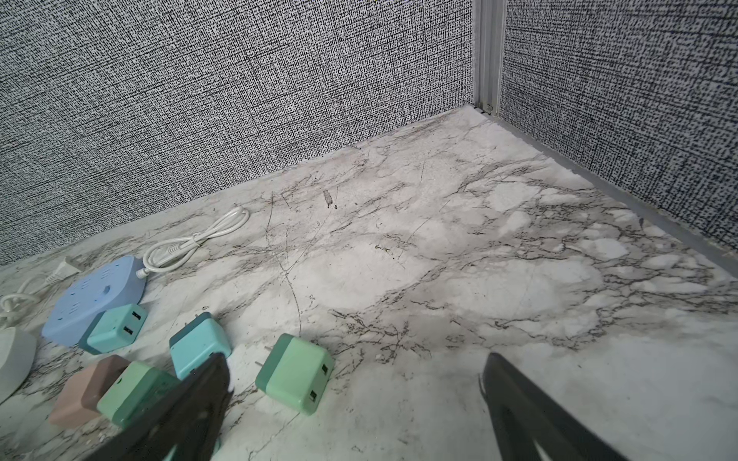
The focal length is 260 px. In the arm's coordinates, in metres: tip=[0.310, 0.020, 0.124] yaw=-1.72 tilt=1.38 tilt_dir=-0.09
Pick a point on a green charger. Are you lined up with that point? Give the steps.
Green charger: pixel (293, 377)
Where the gripper would land if lowered vertically: (406, 452)
Offset right in the image ≈ -0.073 m
Offset up in the image ≈ 0.041 m
Image right, in the arm's axes = (cos(yaw), sin(yaw)) = (cos(-1.72), sin(-1.72)) = (-0.149, -0.989)
Image up, in the arm's axes = (-sin(yaw), cos(yaw)) = (0.989, -0.149)
Move = offset right × image right + offset up × image up = -0.073 × (-0.149, -0.989) + 0.041 × (0.989, -0.149) = (0.051, 0.066) m
Goal = tip + move = (0.310, 0.020) + (0.051, 0.066) = (0.361, 0.086) m
Length of the move = √(0.051² + 0.066²) = 0.083 m
Lined up (within 0.02 m)? 0.083 ≥ 0.02, so no
